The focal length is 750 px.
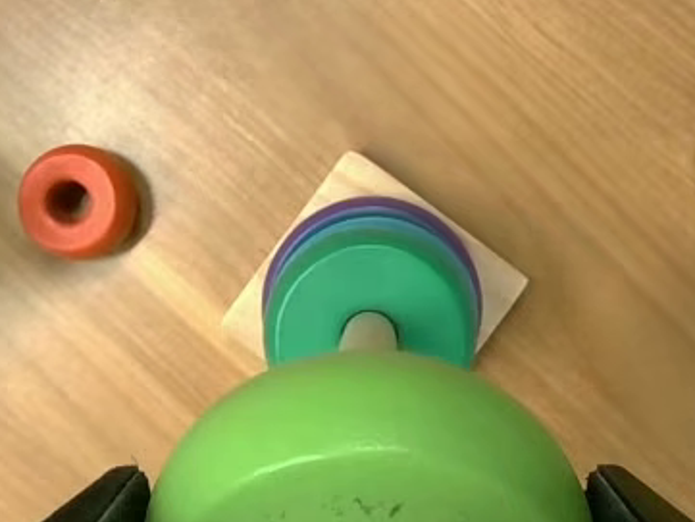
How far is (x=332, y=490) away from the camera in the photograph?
0.08m

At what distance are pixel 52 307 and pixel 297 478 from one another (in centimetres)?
25.0

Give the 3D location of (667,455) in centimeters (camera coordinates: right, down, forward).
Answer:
(12.9, 7.8, 30.0)

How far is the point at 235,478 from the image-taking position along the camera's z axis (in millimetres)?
81

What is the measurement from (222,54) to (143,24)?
3.4 centimetres

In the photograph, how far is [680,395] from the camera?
0.30 m

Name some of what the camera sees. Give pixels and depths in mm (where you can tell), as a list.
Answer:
- upright pale wooden peg [368,334]: 182 mm
- thick round light green ring [368,517]

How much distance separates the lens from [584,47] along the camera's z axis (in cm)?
28.8

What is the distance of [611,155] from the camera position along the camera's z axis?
291 mm

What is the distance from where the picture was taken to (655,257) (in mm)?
293

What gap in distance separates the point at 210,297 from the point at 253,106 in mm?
77

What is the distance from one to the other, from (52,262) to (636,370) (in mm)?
237

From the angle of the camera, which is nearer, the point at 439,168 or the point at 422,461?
the point at 422,461

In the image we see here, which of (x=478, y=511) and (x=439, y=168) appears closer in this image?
(x=478, y=511)

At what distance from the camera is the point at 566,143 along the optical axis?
0.954ft

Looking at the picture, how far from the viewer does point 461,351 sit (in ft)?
0.66

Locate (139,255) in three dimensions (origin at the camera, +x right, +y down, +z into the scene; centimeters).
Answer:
(-8.3, -0.2, 30.0)

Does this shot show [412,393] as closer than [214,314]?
Yes
